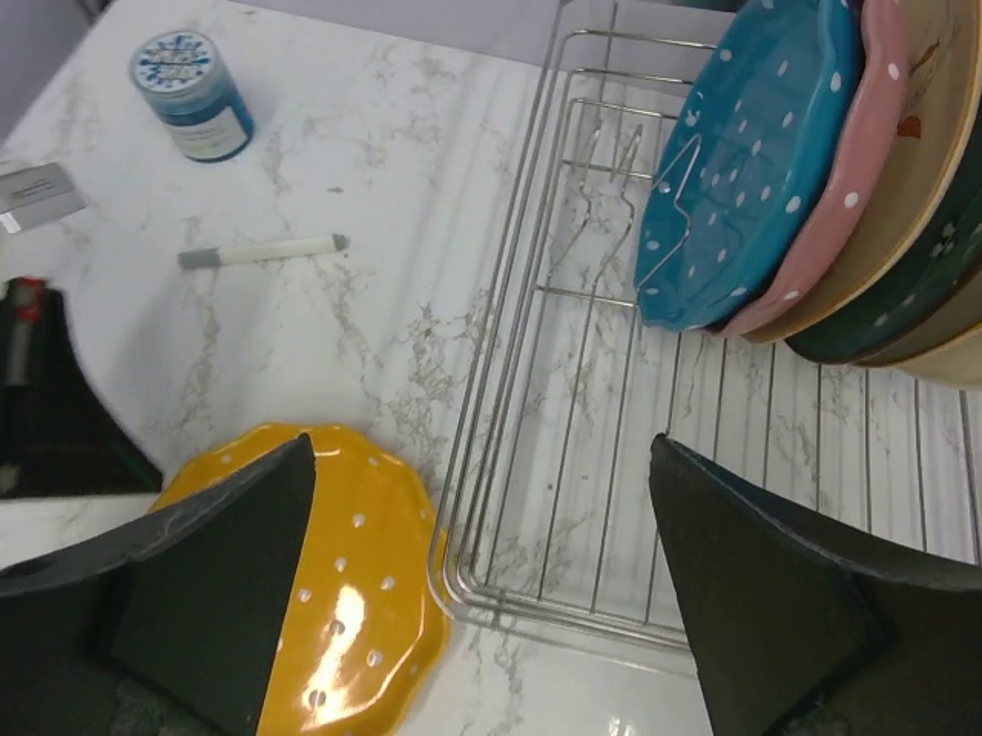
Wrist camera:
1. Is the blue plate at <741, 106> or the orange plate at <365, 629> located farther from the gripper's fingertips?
blue plate
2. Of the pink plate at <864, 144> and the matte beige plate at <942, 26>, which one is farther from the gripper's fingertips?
matte beige plate
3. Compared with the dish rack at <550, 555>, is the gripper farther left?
Yes.
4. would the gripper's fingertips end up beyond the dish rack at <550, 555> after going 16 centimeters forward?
Yes.
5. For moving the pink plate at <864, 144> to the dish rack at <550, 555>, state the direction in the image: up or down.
down
